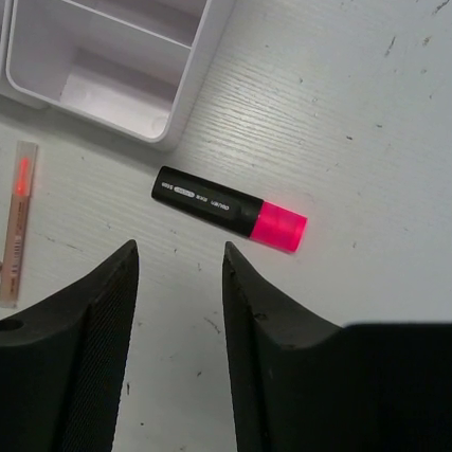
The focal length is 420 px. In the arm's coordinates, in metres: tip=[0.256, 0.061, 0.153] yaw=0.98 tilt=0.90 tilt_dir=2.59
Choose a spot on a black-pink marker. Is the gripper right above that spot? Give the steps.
Black-pink marker: pixel (229, 209)
Where the gripper would land: (198, 230)
Error right in the image ≈ 0.021 m
Error up in the image ≈ 0.015 m
Image right, in the arm's axes = (cos(yaw), sin(yaw)) = (cos(0.98), sin(0.98)) = (0.557, 0.830)
Image up, in the arm's axes = (-sin(yaw), cos(yaw)) = (-0.830, 0.557)
Move = error right × image right + error up × image up = 0.021 × (0.557, 0.830) + 0.015 × (-0.830, 0.557) = (-0.001, 0.026) m
Target = tip + move = (0.256, 0.061) + (-0.001, 0.026) = (0.255, 0.087) m
Length of the move = √((-0.001)² + 0.026²) = 0.026 m
Lined up (within 0.02 m)? 0.026 ≥ 0.02, so no
